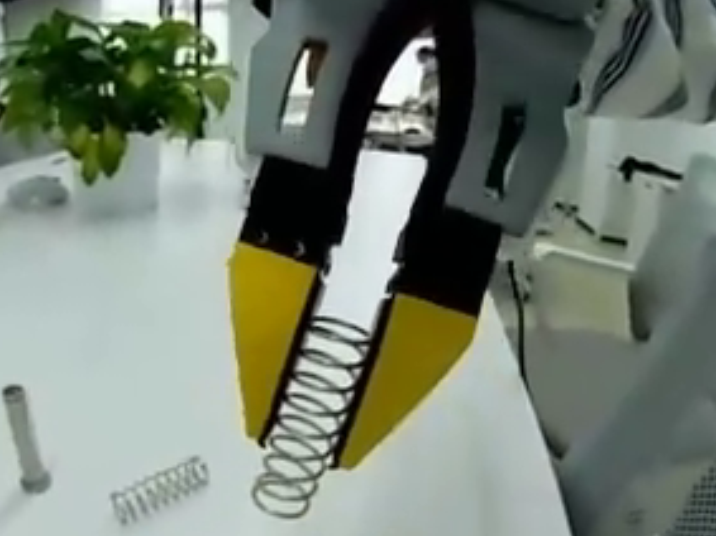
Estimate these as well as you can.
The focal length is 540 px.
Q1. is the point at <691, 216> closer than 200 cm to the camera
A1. yep

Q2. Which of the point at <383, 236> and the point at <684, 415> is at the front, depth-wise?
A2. point at <684, 415>

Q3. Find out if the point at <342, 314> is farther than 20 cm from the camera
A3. yep

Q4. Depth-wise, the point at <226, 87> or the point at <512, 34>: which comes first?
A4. point at <512, 34>

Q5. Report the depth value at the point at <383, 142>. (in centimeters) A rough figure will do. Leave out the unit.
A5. 333

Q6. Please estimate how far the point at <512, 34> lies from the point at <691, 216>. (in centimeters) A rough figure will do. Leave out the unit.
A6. 125

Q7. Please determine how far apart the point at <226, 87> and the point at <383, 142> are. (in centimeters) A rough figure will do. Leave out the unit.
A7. 256

